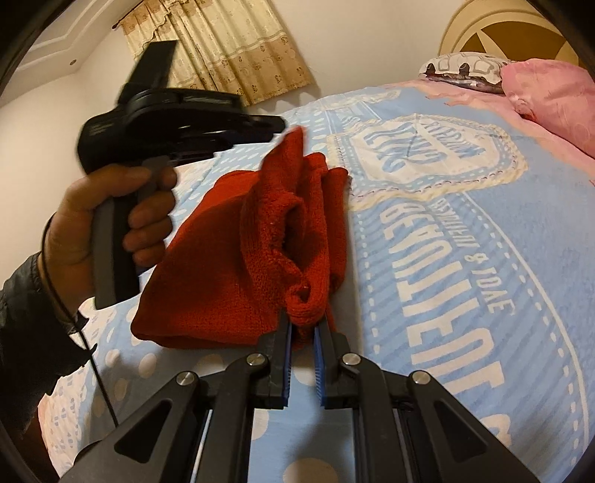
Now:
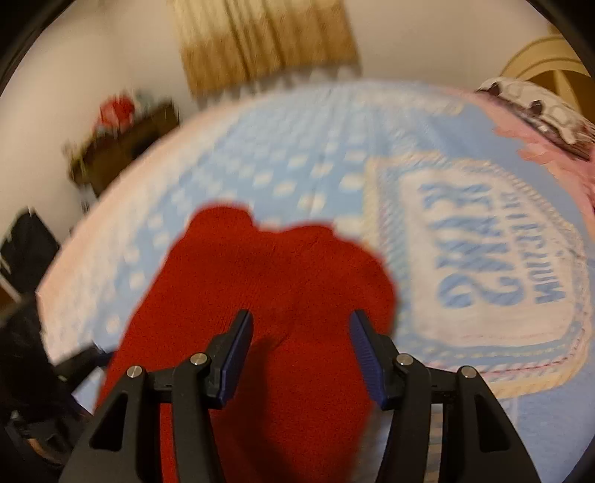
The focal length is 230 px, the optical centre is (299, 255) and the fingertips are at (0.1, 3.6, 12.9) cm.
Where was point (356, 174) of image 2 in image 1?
[321, 143]
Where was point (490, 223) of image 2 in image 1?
[416, 138]
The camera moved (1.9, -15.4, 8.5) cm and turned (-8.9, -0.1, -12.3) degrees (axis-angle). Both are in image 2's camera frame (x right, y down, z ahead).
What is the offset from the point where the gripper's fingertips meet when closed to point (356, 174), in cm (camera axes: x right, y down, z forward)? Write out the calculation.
In image 1: (321, 143)
Lens distortion: too large to triangulate
Depth by eye ≈ 27.5 cm
Right of the camera ≈ 7.3 cm
Down from the camera ≈ -10.3 cm
Offset = (right, down, depth) - fingertips = (7.3, -10.3, 27.5) - (0.1, 3.6, 12.9) = (7.2, -13.9, 14.6) cm
Between the fingers? no
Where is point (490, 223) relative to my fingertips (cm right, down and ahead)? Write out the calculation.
In image 1: (416, 138)
Lens distortion: too large to triangulate
Depth by eye ≈ 18.2 cm
Right of the camera ≈ 20.6 cm
Down from the camera ≈ -3.4 cm
Offset = (right, down, depth) - fingertips = (20.6, -3.4, 18.2) - (0.1, 3.6, 12.9) = (20.5, -7.0, 5.3) cm
Between the fingers? no
